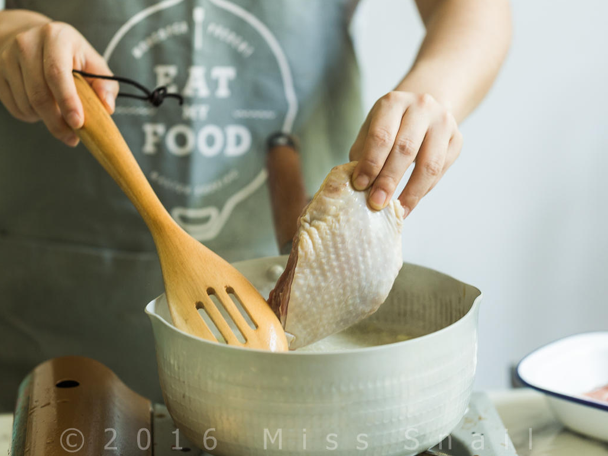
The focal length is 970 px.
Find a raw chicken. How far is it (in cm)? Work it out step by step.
Location: (338, 261)
Edges: (297, 348), (366, 191)
Size in the image = sqrt((366 - 297)**2 + (348 - 191)**2) = 171 px
Actual size ~ 10.6 cm
Distance = focal length * actual size / size in the image = 970 * 10.6 / 171 = 60.1 cm
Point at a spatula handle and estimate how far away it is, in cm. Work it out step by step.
Location: (116, 157)
Edges: (74, 73), (159, 225)
Size in the image = sqrt((159 - 74)**2 + (225 - 73)**2) = 174 px
Actual size ~ 11.6 cm
Distance = focal length * actual size / size in the image = 970 * 11.6 / 174 = 64.7 cm
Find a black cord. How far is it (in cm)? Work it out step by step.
Location: (147, 93)
Edges: (72, 70), (181, 103)
Size in the image = sqrt((181 - 72)**2 + (103 - 70)**2) = 114 px
Actual size ~ 8.1 cm
Distance = focal length * actual size / size in the image = 970 * 8.1 / 114 = 68.9 cm
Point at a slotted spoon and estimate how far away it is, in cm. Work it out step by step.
Location: (180, 247)
Edges: (76, 73), (254, 348)
Size in the image = sqrt((254 - 76)**2 + (348 - 73)**2) = 328 px
Actual size ~ 20.5 cm
Distance = focal length * actual size / size in the image = 970 * 20.5 / 328 = 60.6 cm
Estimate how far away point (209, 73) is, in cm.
84.9
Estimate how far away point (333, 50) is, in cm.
88.7
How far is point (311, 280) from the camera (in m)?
0.604
